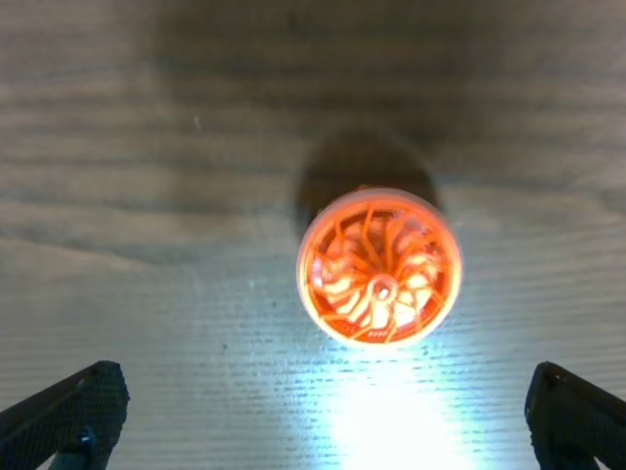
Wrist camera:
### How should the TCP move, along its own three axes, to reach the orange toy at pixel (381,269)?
right by 2.0 centimeters, up by 0.6 centimeters, forward by 4.1 centimeters

